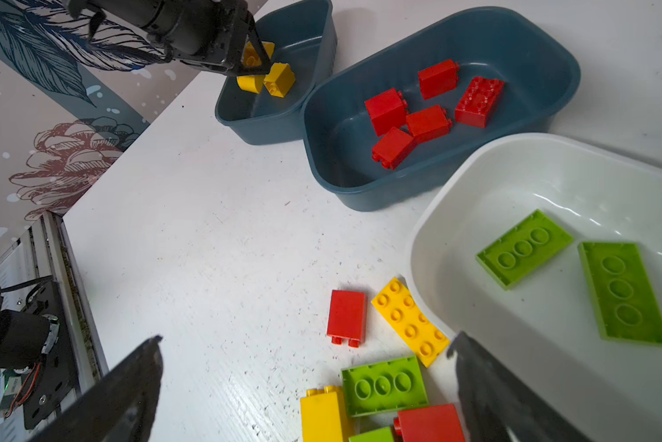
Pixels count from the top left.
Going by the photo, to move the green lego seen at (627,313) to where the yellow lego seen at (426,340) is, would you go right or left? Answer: left
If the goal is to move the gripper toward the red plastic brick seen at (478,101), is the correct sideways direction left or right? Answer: right
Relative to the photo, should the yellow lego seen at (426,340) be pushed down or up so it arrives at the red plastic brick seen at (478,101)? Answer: up
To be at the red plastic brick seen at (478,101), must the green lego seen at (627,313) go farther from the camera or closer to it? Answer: farther
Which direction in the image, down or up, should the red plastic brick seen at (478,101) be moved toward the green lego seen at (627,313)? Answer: down
